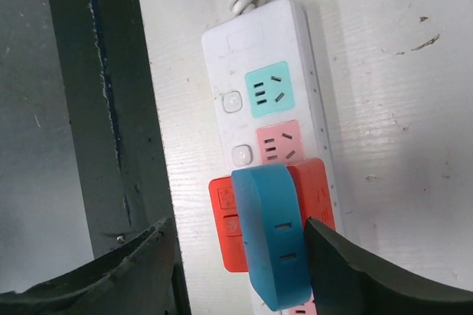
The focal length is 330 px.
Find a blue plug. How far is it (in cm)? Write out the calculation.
Position in the image: (263, 184)
Edges: (260, 166), (286, 308)
Span in pixels = sqrt((286 - 260)^2 + (308 - 166)^2) = 144 px
Real span ≈ 7.1 cm
Depth = focal length * real span / span in pixels = 330 * 7.1 / 144 = 16.3 cm
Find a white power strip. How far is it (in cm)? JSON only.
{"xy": [262, 71], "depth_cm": 23.4}
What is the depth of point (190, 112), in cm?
30.2
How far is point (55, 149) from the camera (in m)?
0.394
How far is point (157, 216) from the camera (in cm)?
33.9
